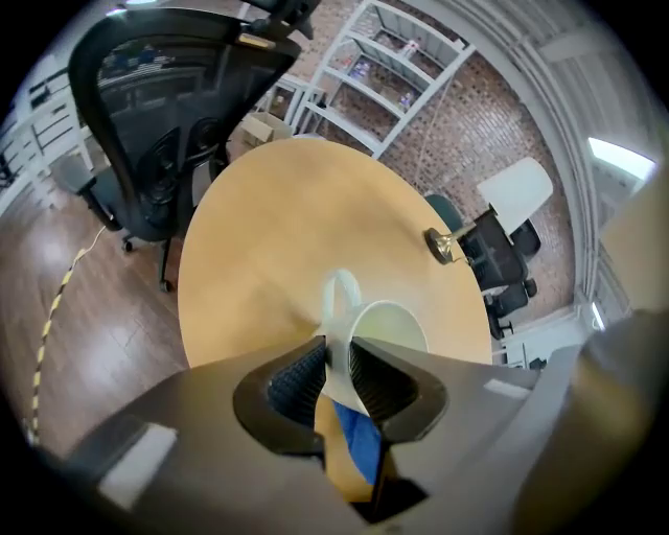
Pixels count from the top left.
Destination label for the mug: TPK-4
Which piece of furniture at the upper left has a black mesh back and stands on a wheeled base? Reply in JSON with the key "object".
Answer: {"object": "office chair"}
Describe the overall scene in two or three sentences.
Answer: A gripper with two dark ribbed fingers is at a white mug, over a rounded wooden-topped table in an indoor workspace. A black mesh chair stands to the left on a wood-look floor, with yellow and black striped tape nearby. White shelving stands in front of a brick-patterned wall in the background.
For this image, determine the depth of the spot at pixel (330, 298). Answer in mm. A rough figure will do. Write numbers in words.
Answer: one hundred eighty-seven millimetres
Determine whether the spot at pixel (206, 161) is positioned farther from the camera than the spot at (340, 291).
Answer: yes
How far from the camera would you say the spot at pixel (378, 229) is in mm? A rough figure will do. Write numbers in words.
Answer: three hundred thirty-one millimetres
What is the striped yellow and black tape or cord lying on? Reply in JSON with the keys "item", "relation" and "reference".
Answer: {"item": "yellow and black striped tape or cord", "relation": "on", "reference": "floor"}
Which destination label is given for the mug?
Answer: The mug's destination label is TPK-4.
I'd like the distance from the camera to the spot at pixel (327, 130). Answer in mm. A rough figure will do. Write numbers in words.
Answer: one thousand seven hundred fifty-four millimetres
